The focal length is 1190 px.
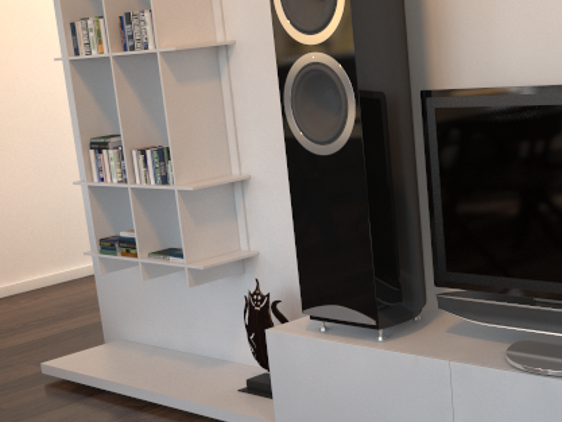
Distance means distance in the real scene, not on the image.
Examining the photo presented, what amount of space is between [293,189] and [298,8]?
1.45ft

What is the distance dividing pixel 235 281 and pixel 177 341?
432mm

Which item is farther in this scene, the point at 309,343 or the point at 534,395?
the point at 309,343

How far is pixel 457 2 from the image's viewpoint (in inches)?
117

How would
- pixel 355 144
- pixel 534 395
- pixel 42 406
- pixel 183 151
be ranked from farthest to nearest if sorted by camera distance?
pixel 42 406 > pixel 183 151 > pixel 355 144 > pixel 534 395

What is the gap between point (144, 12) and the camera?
3.59m

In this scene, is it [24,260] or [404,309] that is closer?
[404,309]

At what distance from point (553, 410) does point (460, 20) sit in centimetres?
101

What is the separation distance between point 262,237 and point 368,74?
38.2 inches

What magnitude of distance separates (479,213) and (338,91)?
44cm

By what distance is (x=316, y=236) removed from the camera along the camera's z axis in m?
3.02

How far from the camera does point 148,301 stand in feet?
13.8

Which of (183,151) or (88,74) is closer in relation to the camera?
(183,151)

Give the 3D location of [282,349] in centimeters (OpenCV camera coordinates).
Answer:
(0, 37, 315)

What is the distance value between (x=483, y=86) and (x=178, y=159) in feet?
3.35

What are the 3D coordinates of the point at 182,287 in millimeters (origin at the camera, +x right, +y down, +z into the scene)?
(-332, 261, 4037)

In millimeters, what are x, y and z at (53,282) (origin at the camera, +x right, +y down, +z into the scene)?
(-1113, 352, 5854)

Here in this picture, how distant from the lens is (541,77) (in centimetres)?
283

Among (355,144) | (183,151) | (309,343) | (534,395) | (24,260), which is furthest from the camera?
(24,260)

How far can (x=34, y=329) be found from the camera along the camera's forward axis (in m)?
4.93

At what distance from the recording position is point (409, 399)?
9.30ft

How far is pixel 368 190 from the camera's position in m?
2.86

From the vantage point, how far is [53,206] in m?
5.85
